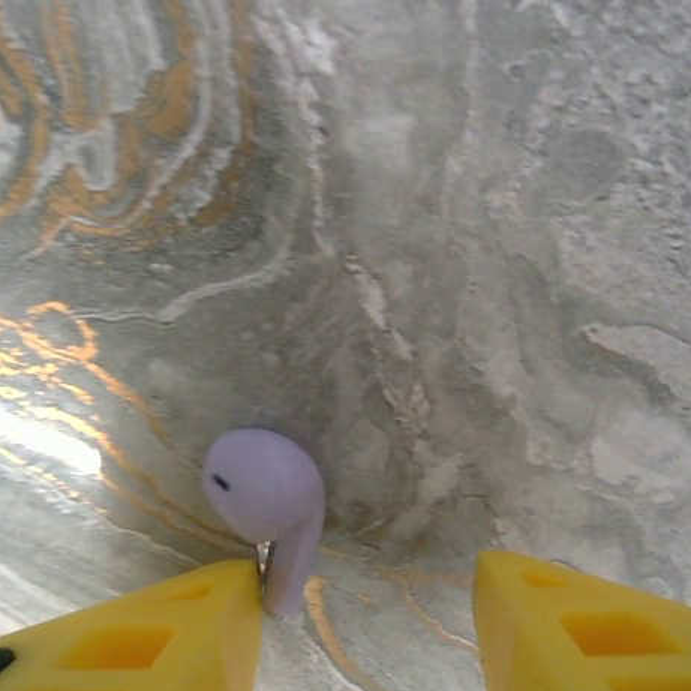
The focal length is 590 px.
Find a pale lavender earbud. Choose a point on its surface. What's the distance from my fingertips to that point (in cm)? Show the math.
Where the fingertips would meet: at (367, 581), depth ~ 9.4 cm
Pale lavender earbud: at (263, 486), depth ~ 8.4 cm
Forward = object depth - fingertip depth = 8.4 - 9.4 = -1.0 cm
Right of the fingertips ~ -1.5 cm
Down from the fingertips ~ -1.7 cm
Straight-line distance = sqrt(forward**2 + right**2 + down**2) = sqrt((-1.0)**2 + (-1.5)**2 + (-1.7)**2) = 2.5 cm
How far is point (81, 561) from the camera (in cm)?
9.0
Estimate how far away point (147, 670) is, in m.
0.060
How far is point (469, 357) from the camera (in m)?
0.090
